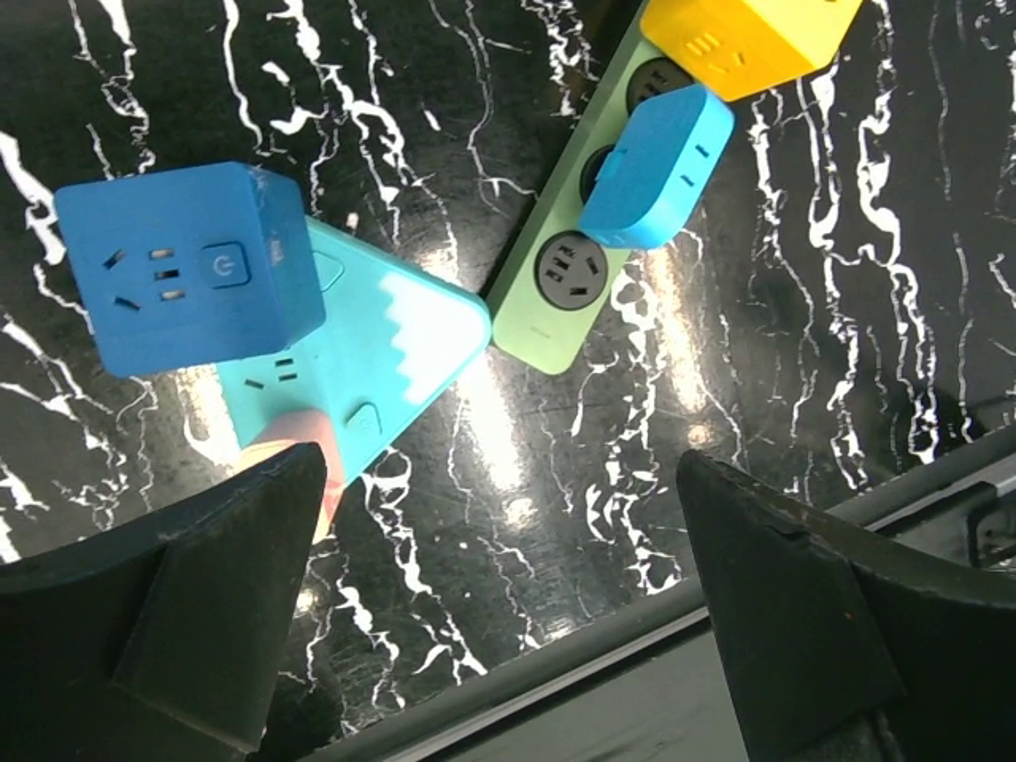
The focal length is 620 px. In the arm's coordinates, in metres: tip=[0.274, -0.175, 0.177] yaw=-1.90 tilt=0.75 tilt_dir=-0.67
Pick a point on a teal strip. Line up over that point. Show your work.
Teal strip: at (397, 351)
Where the gripper would land: (419, 385)
Offset right in the image ≈ -0.009 m
Offset up in the image ≈ 0.015 m
Image right, in the arm's axes = (cos(yaw), sin(yaw)) = (cos(-1.90), sin(-1.90)) = (-0.323, -0.946)
Image up, in the arm's axes = (-sin(yaw), cos(yaw)) = (0.946, -0.323)
Move = offset right × image right + offset up × image up = -0.009 × (-0.323, -0.946) + 0.015 × (0.946, -0.323) = (0.017, 0.004) m
New position = tip + move = (0.274, -0.175) + (0.017, 0.004) = (0.291, -0.171) m
Length of the move = √(0.017² + 0.004²) = 0.017 m
Lined up before the move (within 0.02 m)? 0.017 < 0.02, so yes
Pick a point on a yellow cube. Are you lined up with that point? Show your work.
Yellow cube: at (746, 40)
Where the gripper would land: (419, 385)
Offset right in the image ≈ 0.123 m
Offset up in the image ≈ 0.140 m
Image right, in the arm's axes = (cos(yaw), sin(yaw)) = (cos(-1.90), sin(-1.90)) = (-0.323, -0.946)
Image up, in the arm's axes = (-sin(yaw), cos(yaw)) = (0.946, -0.323)
Move = offset right × image right + offset up × image up = 0.123 × (-0.323, -0.946) + 0.140 × (0.946, -0.323) = (0.093, -0.162) m
New position = tip + move = (0.274, -0.175) + (0.093, -0.162) = (0.367, -0.337) m
Length of the move = √(0.093² + (-0.162)²) = 0.187 m
Lined up (within 0.02 m)? 0.187 ≥ 0.02, so no
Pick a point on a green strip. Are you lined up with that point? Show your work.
Green strip: at (543, 308)
Where the gripper would land: (419, 385)
Offset right in the image ≈ 0.060 m
Offset up in the image ≈ 0.032 m
Image right, in the arm's axes = (cos(yaw), sin(yaw)) = (cos(-1.90), sin(-1.90)) = (-0.323, -0.946)
Image up, in the arm's axes = (-sin(yaw), cos(yaw)) = (0.946, -0.323)
Move = offset right × image right + offset up × image up = 0.060 × (-0.323, -0.946) + 0.032 × (0.946, -0.323) = (0.011, -0.067) m
New position = tip + move = (0.274, -0.175) + (0.011, -0.067) = (0.285, -0.242) m
Length of the move = √(0.011² + (-0.067)²) = 0.068 m
Lined up (within 0.02 m)? 0.068 ≥ 0.02, so no
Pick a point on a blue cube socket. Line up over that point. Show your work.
Blue cube socket: at (183, 264)
Where the gripper would land: (419, 385)
Offset right in the image ≈ -0.080 m
Offset up in the image ≈ 0.049 m
Image right, in the arm's axes = (cos(yaw), sin(yaw)) = (cos(-1.90), sin(-1.90)) = (-0.323, -0.946)
Image up, in the arm's axes = (-sin(yaw), cos(yaw)) = (0.946, -0.323)
Move = offset right × image right + offset up × image up = -0.080 × (-0.323, -0.946) + 0.049 × (0.946, -0.323) = (0.072, 0.060) m
New position = tip + move = (0.274, -0.175) + (0.072, 0.060) = (0.346, -0.115) m
Length of the move = √(0.072² + 0.060²) = 0.094 m
Lined up before the move (within 0.02 m)? 0.094 ≥ 0.02, so no
